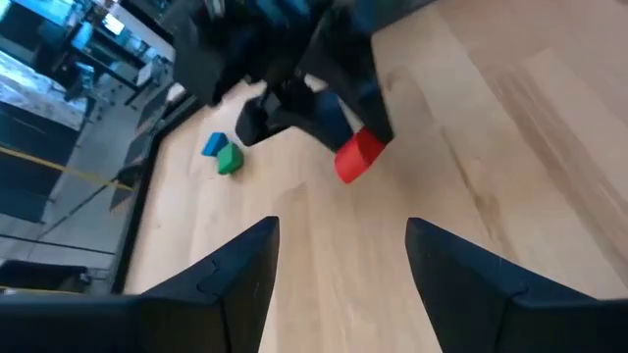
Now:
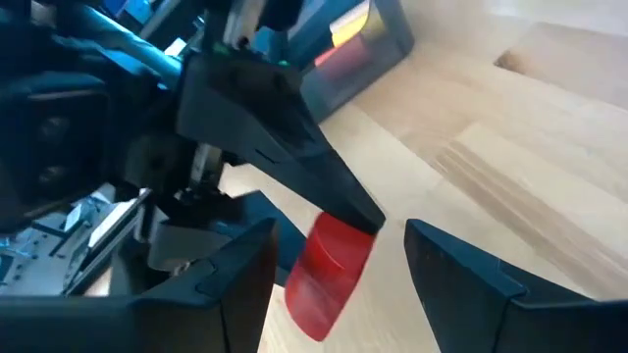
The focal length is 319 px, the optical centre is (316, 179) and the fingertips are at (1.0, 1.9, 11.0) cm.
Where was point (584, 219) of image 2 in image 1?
[602, 157]
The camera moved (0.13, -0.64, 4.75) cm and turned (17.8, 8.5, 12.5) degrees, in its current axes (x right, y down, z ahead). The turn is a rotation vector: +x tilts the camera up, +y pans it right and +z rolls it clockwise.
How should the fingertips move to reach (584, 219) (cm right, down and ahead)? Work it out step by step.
In image 1: (602, 157)
Lens distortion: small
With the camera's turn undone = (602, 157) rotated by (-17.8, -8.5, -12.5) degrees = (526, 203)
Parallax in x = 526 − 584 = -58 px
Pixels from centre = 526 − 316 = 210 px
Depth = (focal length × move right − pixels from centre × move ahead) ÷ parallax = (319 × 0.13 − 210 × 4.75) ÷ (-58) = (41.47 − 997.5) ÷ (-58) = -956.03 ÷ (-58) = 16.5 cm
Right of the camera ≈ 14.1 cm
Down from the camera ≈ 2.1 cm
From the fingertips = (right, down, depth) − fingertips = (14.1, 2.1, 16.5) − (1.0, 1.9, 11.0) = (13.1, 0.2, 5.5) cm
Would closing now pinch that exact spot? no
